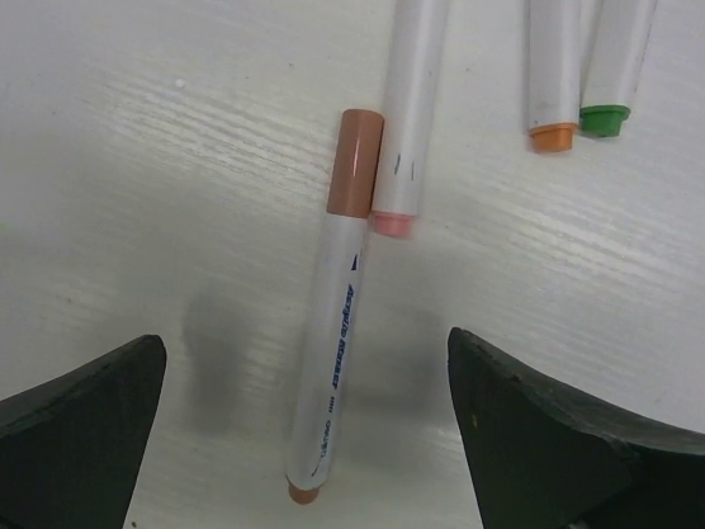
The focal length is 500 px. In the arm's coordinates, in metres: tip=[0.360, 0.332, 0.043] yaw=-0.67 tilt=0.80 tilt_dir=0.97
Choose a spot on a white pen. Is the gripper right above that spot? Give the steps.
White pen: pixel (332, 340)
Spot straight below the gripper: (307, 339)
Offset right in the image ≈ 0.008 m
Offset up in the image ≈ 0.000 m
Image right, in the arm's axes = (cos(yaw), sin(yaw)) = (cos(-0.67), sin(-0.67)) = (0.784, -0.621)
Image up, in the arm's axes = (-sin(yaw), cos(yaw)) = (0.621, 0.784)
Move = offset right * image right + offset up * image up = 0.008 * (0.784, -0.621) + 0.000 * (0.621, 0.784) = (0.006, -0.005) m
Target = tip + move = (0.360, 0.332) + (0.006, -0.005) = (0.366, 0.327) m
Length of the move = sqrt(0.006^2 + (-0.005)^2) = 0.008 m
Lined up (within 0.02 m)? 0.008 < 0.02, so yes
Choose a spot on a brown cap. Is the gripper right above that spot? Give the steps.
Brown cap: pixel (355, 163)
Spot straight below the gripper: (307, 339)
Offset right in the image ≈ 0.015 m
Offset up in the image ≈ 0.053 m
Image right, in the arm's axes = (cos(yaw), sin(yaw)) = (cos(-0.67), sin(-0.67)) = (0.784, -0.621)
Image up, in the arm's axes = (-sin(yaw), cos(yaw)) = (0.621, 0.784)
Move = offset right * image right + offset up * image up = 0.015 * (0.784, -0.621) + 0.053 * (0.621, 0.784) = (0.045, 0.032) m
Target = tip + move = (0.360, 0.332) + (0.045, 0.032) = (0.405, 0.364) m
Length of the move = sqrt(0.045^2 + 0.032^2) = 0.055 m
Lined up (within 0.02 m)? 0.055 >= 0.02, so no
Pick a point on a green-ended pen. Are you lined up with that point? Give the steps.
Green-ended pen: pixel (611, 48)
Spot straight below the gripper: (307, 339)
Offset right in the image ≈ 0.085 m
Offset up in the image ≈ 0.081 m
Image right, in the arm's axes = (cos(yaw), sin(yaw)) = (cos(-0.67), sin(-0.67)) = (0.784, -0.621)
Image up, in the arm's axes = (-sin(yaw), cos(yaw)) = (0.621, 0.784)
Move = offset right * image right + offset up * image up = 0.085 * (0.784, -0.621) + 0.081 * (0.621, 0.784) = (0.117, 0.011) m
Target = tip + move = (0.360, 0.332) + (0.117, 0.011) = (0.477, 0.343) m
Length of the move = sqrt(0.117^2 + 0.011^2) = 0.118 m
Lined up (within 0.02 m)? 0.118 >= 0.02, so no
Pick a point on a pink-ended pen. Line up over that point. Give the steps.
Pink-ended pen: pixel (415, 98)
Spot straight below the gripper: (307, 339)
Offset right in the image ≈ 0.032 m
Offset up in the image ≈ 0.070 m
Image right, in the arm's axes = (cos(yaw), sin(yaw)) = (cos(-0.67), sin(-0.67)) = (0.784, -0.621)
Image up, in the arm's axes = (-sin(yaw), cos(yaw)) = (0.621, 0.784)
Move = offset right * image right + offset up * image up = 0.032 * (0.784, -0.621) + 0.070 * (0.621, 0.784) = (0.069, 0.035) m
Target = tip + move = (0.360, 0.332) + (0.069, 0.035) = (0.429, 0.367) m
Length of the move = sqrt(0.069^2 + 0.035^2) = 0.077 m
Lined up before moving (within 0.02 m)? 0.077 >= 0.02, so no
